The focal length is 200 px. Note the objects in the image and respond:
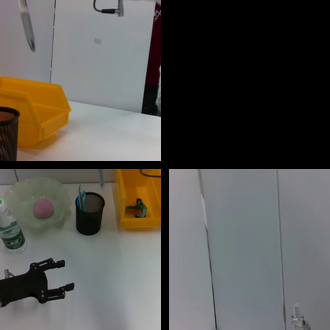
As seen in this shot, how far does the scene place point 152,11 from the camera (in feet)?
2.521

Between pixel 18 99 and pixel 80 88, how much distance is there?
1.572 feet

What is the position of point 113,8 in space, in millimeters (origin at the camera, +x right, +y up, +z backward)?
(128, 284, -804)

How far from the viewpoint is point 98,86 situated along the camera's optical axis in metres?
0.853

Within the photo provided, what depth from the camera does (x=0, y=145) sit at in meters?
0.295

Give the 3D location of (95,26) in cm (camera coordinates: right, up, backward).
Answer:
(5.9, 21.7, -83.0)

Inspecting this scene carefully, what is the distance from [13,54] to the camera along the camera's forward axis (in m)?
0.674

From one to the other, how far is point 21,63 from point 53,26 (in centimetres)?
25.2

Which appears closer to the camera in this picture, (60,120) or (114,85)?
(60,120)

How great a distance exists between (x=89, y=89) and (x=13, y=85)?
1.201ft

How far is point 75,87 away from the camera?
2.895ft

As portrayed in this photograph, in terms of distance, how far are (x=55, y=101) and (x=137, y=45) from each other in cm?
43.4

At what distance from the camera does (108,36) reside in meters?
0.820

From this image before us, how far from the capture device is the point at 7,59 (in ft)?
2.132

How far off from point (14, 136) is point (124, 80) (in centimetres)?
58.5

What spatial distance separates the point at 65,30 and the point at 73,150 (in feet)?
1.834

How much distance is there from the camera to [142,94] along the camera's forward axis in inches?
31.83

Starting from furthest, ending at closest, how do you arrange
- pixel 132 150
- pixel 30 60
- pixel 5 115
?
pixel 30 60 > pixel 132 150 > pixel 5 115

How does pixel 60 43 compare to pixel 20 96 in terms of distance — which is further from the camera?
pixel 60 43

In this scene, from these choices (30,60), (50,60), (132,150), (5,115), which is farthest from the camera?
(50,60)

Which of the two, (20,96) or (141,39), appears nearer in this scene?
(20,96)

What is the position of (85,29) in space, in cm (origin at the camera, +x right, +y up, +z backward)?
(2.1, 20.9, -84.2)

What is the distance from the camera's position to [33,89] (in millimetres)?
553
